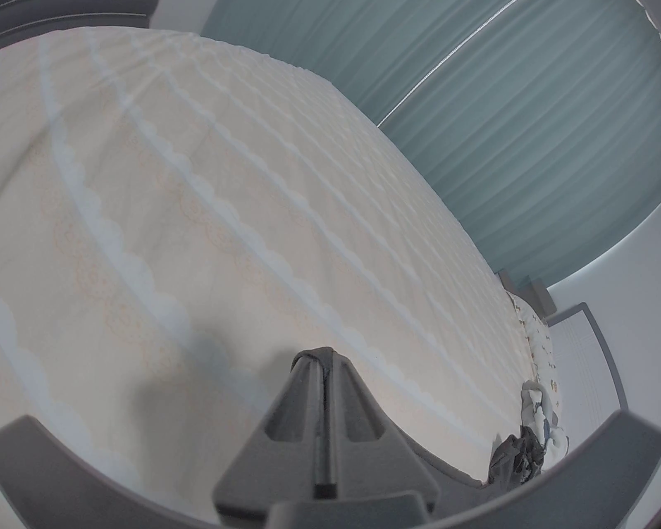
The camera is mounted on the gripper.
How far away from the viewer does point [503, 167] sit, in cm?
96.4 cm.
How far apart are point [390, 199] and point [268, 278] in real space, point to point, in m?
0.329 m.
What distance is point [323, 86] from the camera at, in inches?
26.4 in.
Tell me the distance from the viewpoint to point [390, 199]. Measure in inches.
15.8 in.
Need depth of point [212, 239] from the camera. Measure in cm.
13.3 cm.
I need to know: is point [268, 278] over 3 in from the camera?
Yes.
